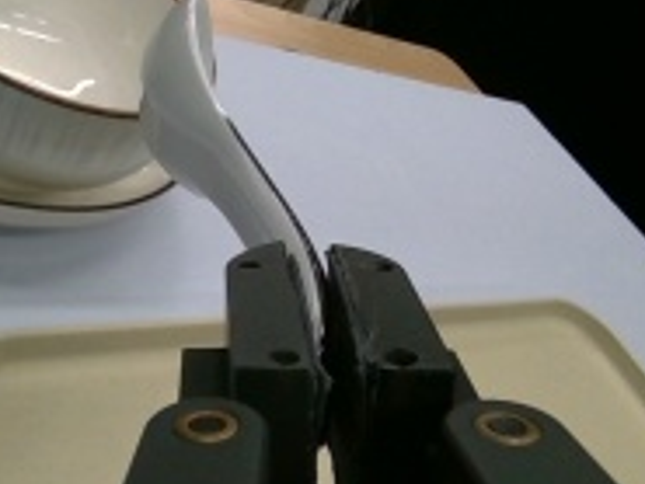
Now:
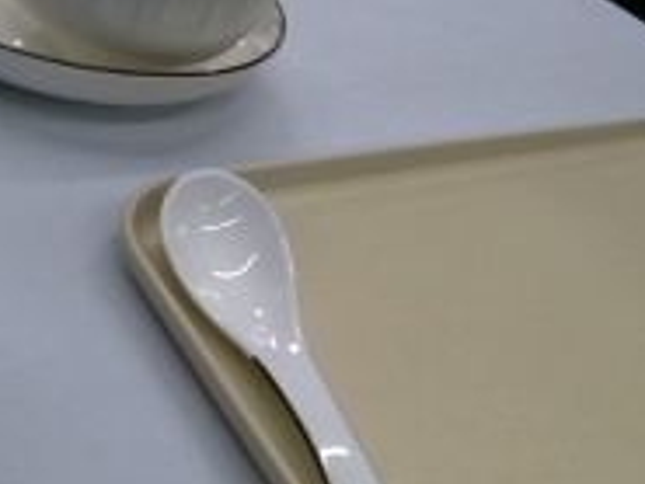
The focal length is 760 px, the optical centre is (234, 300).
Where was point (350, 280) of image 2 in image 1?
hidden
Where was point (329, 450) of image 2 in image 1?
out of view
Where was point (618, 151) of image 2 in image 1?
[525, 330]
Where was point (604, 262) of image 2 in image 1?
hidden
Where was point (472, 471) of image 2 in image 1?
out of view
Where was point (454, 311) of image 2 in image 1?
out of view
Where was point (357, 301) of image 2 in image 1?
out of view
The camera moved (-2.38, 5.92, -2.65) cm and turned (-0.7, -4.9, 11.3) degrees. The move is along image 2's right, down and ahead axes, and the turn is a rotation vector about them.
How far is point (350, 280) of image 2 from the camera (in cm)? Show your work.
Match in image 1: hidden, so can't triangulate
Estimated depth ≈ 26.3 cm
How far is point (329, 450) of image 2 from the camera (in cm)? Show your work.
Match in image 1: out of view, so can't triangulate
Estimated depth ≈ 19.7 cm
